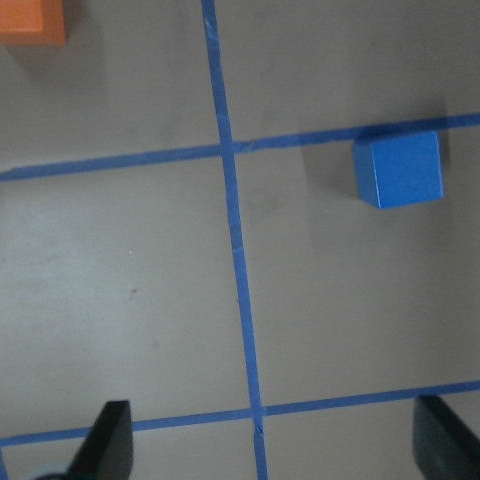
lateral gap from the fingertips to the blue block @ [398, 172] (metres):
right 0.10
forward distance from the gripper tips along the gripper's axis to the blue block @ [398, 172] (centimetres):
19
